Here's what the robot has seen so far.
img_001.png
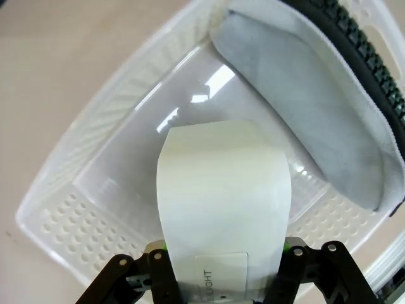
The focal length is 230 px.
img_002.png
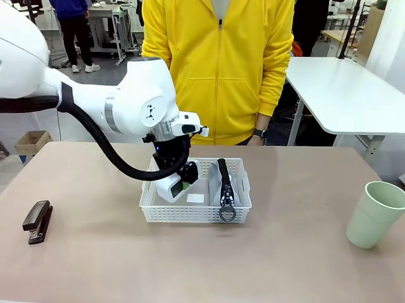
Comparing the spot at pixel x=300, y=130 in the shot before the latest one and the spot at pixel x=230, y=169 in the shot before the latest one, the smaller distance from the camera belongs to the spot at pixel x=230, y=169 in the shot before the latest one.
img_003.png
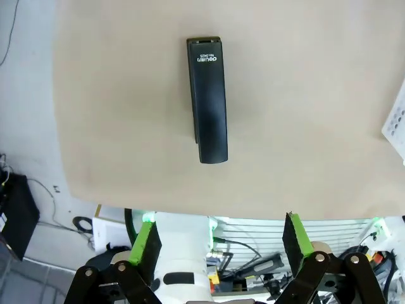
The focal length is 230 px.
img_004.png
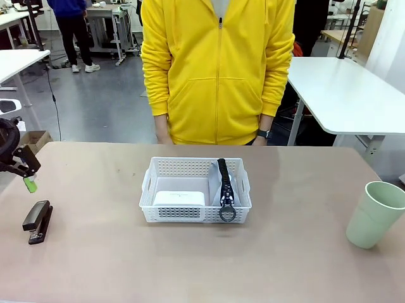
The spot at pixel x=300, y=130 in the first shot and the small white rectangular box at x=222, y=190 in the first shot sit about 12.5 centimetres from each other.
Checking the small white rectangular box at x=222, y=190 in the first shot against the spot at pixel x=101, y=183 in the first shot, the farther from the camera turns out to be the spot at pixel x=101, y=183 in the first shot.
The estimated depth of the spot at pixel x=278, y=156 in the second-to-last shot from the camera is 29.9 centimetres.
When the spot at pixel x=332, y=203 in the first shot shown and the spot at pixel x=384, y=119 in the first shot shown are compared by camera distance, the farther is the spot at pixel x=332, y=203 in the first shot shown.
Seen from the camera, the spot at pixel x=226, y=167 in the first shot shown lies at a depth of 7.3 centimetres.
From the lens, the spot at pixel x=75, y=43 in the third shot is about 19.7 centimetres away.
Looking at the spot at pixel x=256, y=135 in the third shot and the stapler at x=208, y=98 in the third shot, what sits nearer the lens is the stapler at x=208, y=98 in the third shot.
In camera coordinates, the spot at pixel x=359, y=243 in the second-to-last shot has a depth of 74.4 centimetres.
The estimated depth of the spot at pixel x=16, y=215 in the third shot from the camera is 119.5 centimetres.
